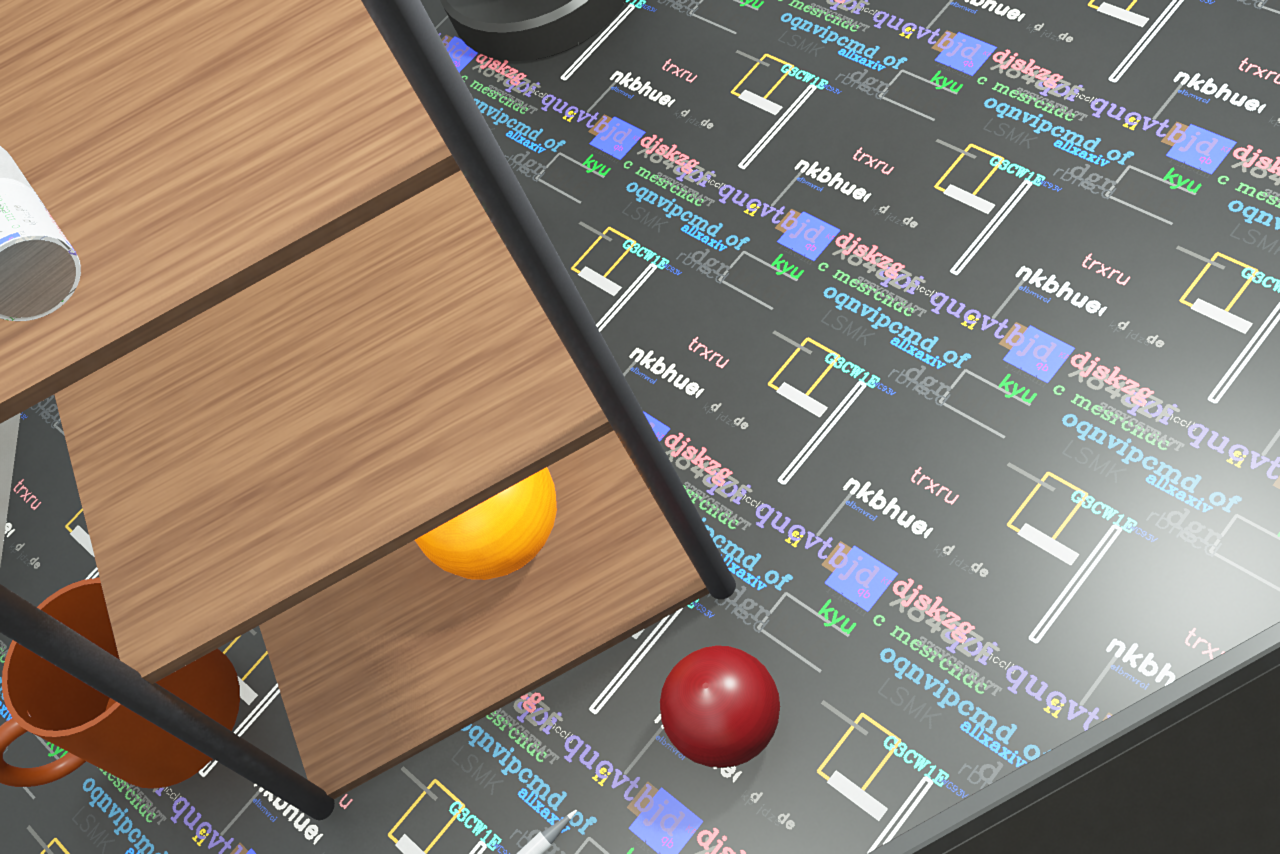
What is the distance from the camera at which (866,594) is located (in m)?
0.74

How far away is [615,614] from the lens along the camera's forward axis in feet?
2.50

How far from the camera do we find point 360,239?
2.306 feet

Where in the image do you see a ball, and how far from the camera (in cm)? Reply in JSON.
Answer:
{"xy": [719, 706], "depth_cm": 67.2}

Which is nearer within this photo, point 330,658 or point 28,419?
point 330,658

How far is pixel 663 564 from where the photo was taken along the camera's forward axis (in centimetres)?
76.8

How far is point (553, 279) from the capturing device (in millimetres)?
523

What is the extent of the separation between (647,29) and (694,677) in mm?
480

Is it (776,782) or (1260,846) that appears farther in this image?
(776,782)

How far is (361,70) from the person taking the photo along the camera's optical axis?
50.2 centimetres

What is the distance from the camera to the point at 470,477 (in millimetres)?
618

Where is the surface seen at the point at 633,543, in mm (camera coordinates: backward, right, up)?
(-779, -3, -61)

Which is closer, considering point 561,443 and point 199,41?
point 199,41

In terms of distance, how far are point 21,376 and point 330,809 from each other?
35.6cm

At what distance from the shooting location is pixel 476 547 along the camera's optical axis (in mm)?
741

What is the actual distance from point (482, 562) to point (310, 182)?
0.30 meters

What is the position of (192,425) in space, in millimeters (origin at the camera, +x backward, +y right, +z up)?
(-674, -204, 1)

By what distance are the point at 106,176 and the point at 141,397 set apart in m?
0.20
